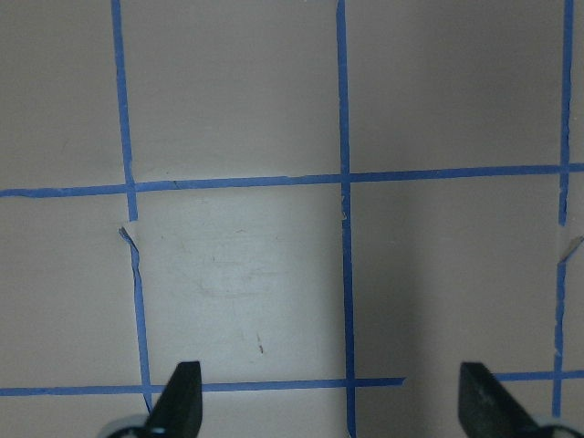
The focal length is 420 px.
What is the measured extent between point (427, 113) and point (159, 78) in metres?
0.295

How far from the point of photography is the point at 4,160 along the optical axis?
47.6 centimetres

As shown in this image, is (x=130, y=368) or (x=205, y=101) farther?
(x=130, y=368)

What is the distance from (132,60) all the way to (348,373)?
16.87 inches

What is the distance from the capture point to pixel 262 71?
18.05 inches

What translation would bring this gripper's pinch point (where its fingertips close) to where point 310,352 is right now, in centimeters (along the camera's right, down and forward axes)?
(0.7, 9.7, 33.4)

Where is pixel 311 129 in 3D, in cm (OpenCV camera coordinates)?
(1.9, -10.1, 46.4)

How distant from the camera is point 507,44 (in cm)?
45.0

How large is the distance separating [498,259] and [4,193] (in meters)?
0.565

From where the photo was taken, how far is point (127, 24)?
0.457 m

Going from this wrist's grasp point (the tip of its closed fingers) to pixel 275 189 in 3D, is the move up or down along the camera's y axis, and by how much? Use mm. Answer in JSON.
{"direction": "up", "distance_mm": 93}

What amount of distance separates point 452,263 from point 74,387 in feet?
1.533

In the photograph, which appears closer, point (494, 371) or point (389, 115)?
point (389, 115)

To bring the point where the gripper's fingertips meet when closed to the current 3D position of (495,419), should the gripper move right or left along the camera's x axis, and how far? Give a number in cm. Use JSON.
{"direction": "right", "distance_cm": 4.4}

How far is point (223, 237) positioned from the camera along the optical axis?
0.481 meters

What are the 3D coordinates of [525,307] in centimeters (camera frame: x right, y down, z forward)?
(26.3, 9.9, 48.2)

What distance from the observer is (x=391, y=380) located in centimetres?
49.6

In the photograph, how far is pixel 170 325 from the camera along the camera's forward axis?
1.620 ft

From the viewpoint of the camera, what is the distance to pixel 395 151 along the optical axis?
46.6cm

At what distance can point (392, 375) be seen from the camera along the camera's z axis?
1.623 feet

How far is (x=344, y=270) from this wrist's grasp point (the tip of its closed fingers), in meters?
0.325

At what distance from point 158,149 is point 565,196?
45.4 cm

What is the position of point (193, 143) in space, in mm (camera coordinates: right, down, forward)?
(-112, -85, 470)

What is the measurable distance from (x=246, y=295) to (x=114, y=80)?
280mm
